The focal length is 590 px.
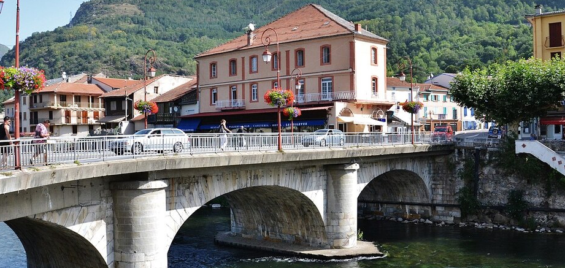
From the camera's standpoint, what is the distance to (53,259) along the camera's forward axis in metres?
21.5

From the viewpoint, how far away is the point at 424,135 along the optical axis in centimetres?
3811

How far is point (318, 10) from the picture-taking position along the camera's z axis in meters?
51.0

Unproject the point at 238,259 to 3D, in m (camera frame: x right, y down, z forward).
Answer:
(-2.07, 5.97, 28.40)

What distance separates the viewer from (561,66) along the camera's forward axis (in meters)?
36.3

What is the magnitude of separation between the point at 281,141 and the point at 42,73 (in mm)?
12030

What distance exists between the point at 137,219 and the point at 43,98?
2028 inches

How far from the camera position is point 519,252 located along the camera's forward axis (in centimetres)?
2875

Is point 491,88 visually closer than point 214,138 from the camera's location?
No

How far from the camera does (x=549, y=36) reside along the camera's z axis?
138 feet

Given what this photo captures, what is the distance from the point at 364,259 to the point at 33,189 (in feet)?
53.5

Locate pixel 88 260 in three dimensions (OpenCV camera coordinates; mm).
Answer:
(-6327, 4148, 19588)

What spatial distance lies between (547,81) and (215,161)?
24270mm

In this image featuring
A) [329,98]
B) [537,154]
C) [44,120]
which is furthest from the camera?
[44,120]

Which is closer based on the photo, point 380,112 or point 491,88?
point 491,88

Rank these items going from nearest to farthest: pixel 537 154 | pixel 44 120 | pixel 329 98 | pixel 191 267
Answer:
1. pixel 191 267
2. pixel 537 154
3. pixel 329 98
4. pixel 44 120

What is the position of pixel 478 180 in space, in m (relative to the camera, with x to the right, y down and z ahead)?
(12.46, 2.97, 37.49)

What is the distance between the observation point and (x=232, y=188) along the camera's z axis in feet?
76.9

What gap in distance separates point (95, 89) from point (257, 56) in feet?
89.5

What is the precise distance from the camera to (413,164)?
37.0 meters

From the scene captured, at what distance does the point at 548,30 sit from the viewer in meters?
42.0

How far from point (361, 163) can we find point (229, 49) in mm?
23926
